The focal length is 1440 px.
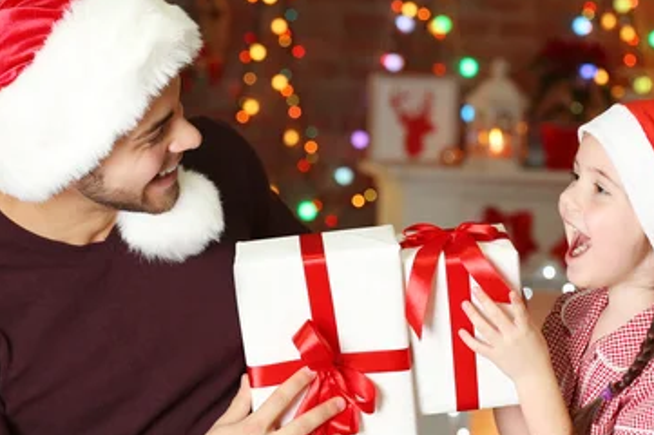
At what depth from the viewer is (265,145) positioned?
198 inches

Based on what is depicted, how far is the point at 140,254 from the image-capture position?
1.85 meters

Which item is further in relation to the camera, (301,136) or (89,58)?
(301,136)

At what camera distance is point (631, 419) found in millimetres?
1707

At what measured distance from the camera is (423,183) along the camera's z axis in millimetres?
4410

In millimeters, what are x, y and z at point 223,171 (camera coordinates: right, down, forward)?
(-148, -66, 2069)

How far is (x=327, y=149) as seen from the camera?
505 centimetres

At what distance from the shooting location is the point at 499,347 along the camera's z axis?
1679mm

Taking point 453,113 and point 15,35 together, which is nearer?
point 15,35

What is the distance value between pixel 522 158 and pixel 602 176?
109 inches

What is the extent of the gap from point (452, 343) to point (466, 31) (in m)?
3.44

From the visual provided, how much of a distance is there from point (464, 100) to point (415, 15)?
35cm

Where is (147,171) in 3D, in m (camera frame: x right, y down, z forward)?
(-0.22, -0.06, 1.76)

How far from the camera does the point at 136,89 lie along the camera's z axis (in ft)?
5.67

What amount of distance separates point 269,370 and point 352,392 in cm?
10

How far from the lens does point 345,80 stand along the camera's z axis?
508 cm

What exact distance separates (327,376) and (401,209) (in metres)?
2.74

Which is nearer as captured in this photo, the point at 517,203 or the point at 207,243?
the point at 207,243

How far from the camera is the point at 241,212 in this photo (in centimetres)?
205

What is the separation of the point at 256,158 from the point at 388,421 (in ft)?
1.88

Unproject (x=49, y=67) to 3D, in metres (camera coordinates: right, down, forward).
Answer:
(-0.33, -0.18, 1.74)
